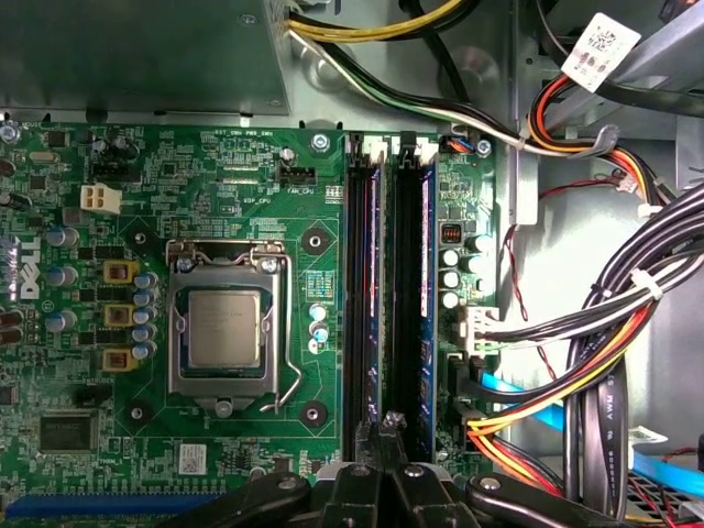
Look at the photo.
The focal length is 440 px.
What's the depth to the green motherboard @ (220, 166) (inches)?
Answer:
7.4 inches
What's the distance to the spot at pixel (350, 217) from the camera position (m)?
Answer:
0.188 meters
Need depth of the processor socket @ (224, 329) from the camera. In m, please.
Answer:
0.182 meters
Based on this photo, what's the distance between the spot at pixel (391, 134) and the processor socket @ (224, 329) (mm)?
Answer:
111 millimeters
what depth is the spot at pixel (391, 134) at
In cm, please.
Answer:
19.3 centimeters
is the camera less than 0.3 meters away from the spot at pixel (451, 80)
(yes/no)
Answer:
yes
